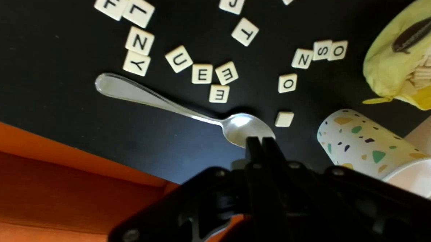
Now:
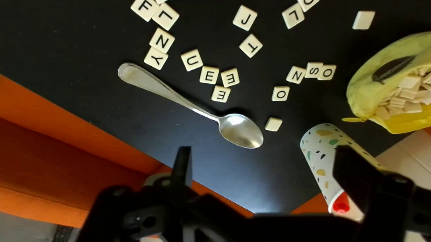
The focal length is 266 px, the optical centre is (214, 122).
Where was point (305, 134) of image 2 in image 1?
[322, 125]
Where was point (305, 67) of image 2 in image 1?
[311, 49]
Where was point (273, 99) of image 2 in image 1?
[280, 90]
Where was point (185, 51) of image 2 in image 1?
[169, 50]
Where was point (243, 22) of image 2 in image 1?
[231, 4]
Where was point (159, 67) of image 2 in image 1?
[142, 73]
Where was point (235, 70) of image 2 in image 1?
[231, 63]
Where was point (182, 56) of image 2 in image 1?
[167, 56]
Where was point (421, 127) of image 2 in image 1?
out of view
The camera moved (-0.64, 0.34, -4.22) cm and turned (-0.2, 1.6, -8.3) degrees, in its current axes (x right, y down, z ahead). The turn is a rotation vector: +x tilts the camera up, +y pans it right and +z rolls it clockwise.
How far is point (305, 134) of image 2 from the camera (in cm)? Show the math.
Same point in image 1: (322, 125)
Lens distortion: small
Without the rotation = (322, 125) rotated by (0.2, -1.6, 8.3) degrees = (312, 139)
Shift in x = 312 - 305 = 7 px, too small to triangulate
Estimated depth ~ 38.2 cm
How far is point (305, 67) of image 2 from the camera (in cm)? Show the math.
Same point in image 1: (311, 49)
Lens distortion: small
Without the rotation = (311, 49) rotated by (0.2, -1.6, 8.3) degrees = (312, 63)
Shift in x = 312 - 305 = 7 px, too small to triangulate
Estimated depth ~ 31.9 cm
